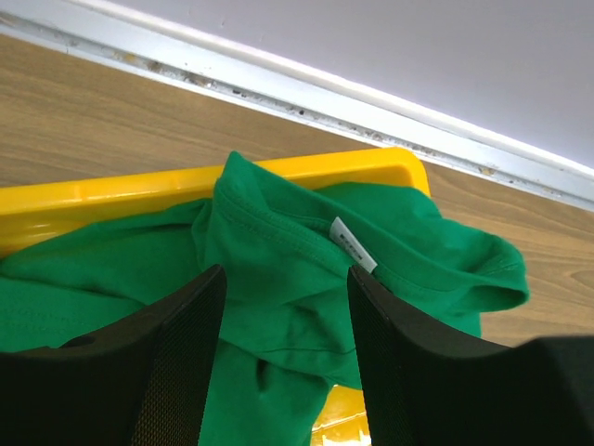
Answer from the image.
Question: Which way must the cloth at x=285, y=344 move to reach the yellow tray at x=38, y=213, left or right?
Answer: left

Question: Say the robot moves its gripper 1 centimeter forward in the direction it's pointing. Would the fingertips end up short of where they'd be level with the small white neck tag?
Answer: yes

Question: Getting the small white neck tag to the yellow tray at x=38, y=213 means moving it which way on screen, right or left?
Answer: left

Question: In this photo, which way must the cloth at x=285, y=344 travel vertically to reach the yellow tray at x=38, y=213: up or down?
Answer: up

